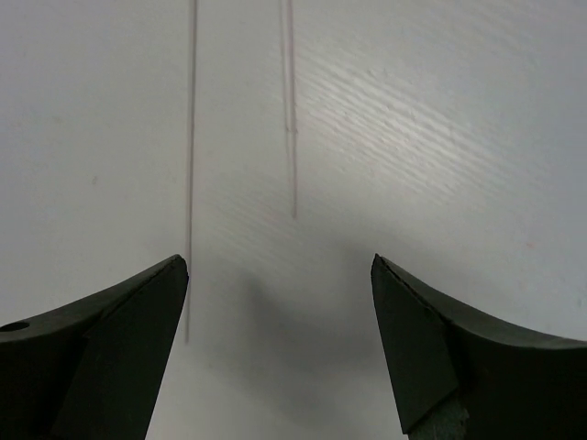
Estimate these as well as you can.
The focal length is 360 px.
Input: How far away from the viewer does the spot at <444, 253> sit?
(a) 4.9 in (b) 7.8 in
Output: (b) 7.8 in
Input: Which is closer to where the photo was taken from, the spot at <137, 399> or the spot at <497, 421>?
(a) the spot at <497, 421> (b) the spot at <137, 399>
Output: (a) the spot at <497, 421>
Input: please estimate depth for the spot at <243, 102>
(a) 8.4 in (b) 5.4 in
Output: (a) 8.4 in
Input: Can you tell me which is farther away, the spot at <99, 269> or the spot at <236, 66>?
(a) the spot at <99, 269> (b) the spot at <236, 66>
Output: (a) the spot at <99, 269>
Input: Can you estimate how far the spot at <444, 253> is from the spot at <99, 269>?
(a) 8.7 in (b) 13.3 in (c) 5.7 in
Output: (a) 8.7 in
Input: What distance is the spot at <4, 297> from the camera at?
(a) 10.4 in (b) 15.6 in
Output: (a) 10.4 in
